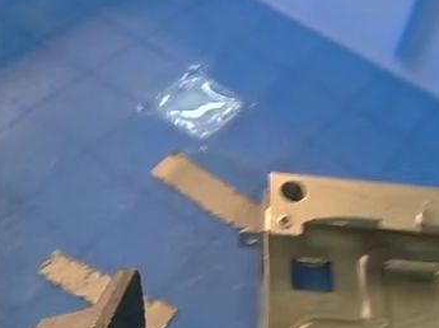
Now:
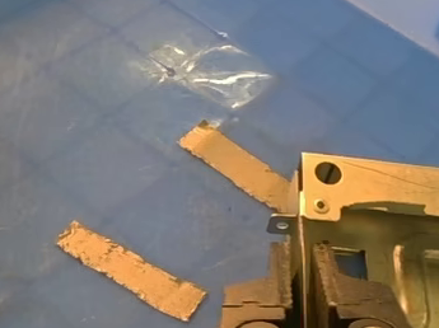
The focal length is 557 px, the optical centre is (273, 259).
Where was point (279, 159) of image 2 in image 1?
[246, 181]
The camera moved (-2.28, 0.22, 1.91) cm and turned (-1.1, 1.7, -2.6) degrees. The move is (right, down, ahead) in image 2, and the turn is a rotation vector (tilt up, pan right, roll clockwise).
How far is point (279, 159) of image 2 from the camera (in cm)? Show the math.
In image 1: (246, 181)
Lens distortion: small
With the camera's turn undone = (246, 181) rotated by (1.1, -1.7, 2.6) degrees = (233, 168)
Parallax in x = 233 - 279 = -46 px
Pixels from centre = 233 - 273 = -40 px
Depth = (focal length * move right - pixels from centre * move ahead) / parallax = (557 * (-2.28) - (-40) * 1.91) / (-46) = (-1269.96 - (-76.4)) / (-46) = -1193.56 / (-46) = 25.9 cm
